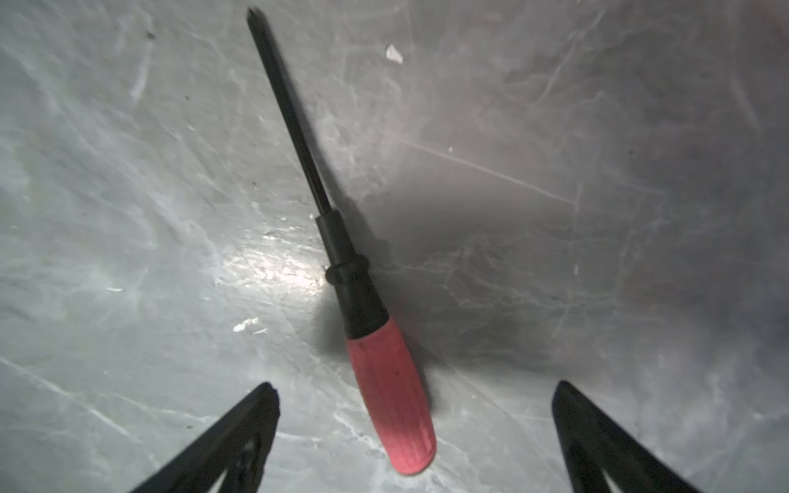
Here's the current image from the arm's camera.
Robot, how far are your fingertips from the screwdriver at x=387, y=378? 0.8 centimetres
